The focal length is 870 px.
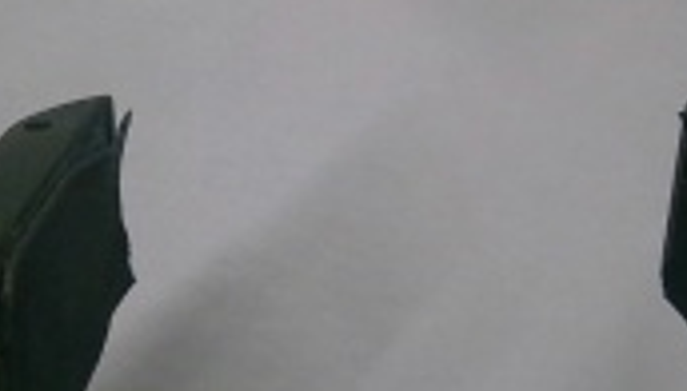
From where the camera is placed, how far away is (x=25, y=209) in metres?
0.076

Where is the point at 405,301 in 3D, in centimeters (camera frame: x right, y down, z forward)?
(1.0, 1.8, 14.8)

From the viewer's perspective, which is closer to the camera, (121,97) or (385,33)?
(121,97)

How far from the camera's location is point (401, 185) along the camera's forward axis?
0.521 ft

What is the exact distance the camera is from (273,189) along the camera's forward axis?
0.152m

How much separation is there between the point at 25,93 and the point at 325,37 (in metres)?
0.058

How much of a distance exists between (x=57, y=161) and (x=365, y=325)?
0.072 m

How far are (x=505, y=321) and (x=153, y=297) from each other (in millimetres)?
60

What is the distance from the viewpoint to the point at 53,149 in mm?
87

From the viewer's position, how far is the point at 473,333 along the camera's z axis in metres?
0.149

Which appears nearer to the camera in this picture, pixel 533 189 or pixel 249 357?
pixel 249 357

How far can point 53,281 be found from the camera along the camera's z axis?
0.262 feet

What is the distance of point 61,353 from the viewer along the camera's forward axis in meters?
0.082

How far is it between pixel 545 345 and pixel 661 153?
0.176 ft

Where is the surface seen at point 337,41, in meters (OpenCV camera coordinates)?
(-0.001, -0.031, 0.171)

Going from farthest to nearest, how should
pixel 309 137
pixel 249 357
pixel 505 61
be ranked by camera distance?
pixel 505 61, pixel 309 137, pixel 249 357

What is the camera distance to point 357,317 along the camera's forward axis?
5.69 inches

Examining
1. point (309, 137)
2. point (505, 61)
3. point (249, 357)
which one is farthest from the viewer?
point (505, 61)

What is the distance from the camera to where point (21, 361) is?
7.2cm

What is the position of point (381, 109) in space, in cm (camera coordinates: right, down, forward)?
(0.7, -1.7, 16.6)

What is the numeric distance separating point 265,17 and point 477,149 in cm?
4.9

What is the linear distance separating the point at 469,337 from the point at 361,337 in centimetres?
1.9

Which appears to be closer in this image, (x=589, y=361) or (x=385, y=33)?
(x=589, y=361)
